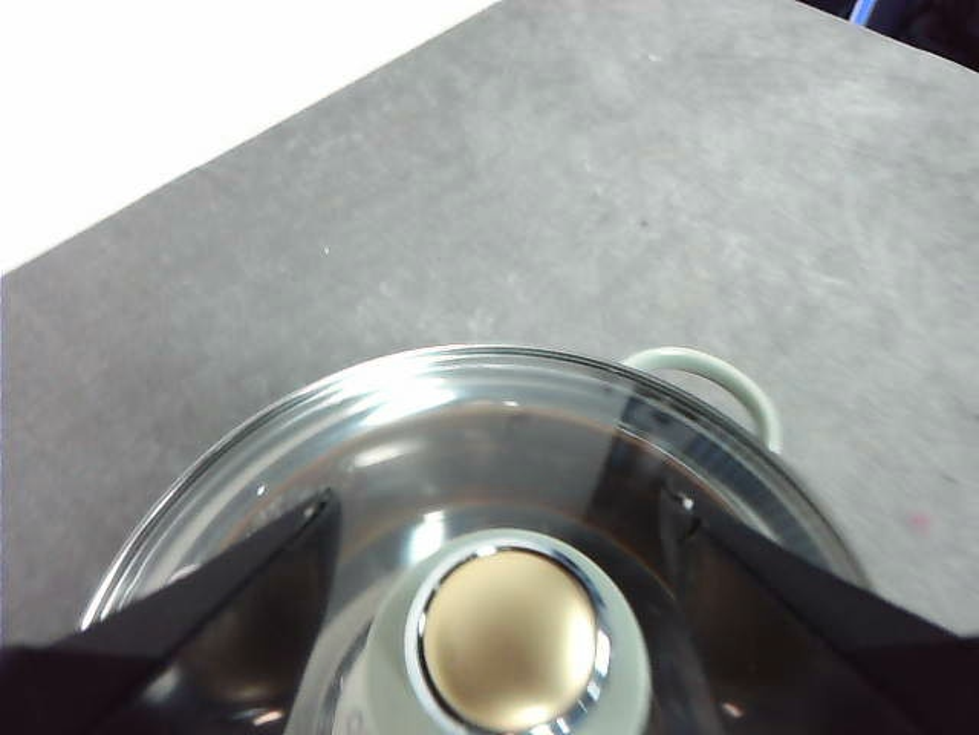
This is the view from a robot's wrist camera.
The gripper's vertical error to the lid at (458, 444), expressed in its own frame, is 0.049 m down.
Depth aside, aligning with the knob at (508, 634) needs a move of 0.002 m to the right and 0.039 m down.
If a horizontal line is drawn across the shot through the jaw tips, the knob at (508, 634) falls below it.
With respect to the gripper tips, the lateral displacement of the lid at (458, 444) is 0.016 m to the left.
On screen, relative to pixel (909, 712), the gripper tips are higher.
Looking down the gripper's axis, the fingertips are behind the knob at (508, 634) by 0.011 m.
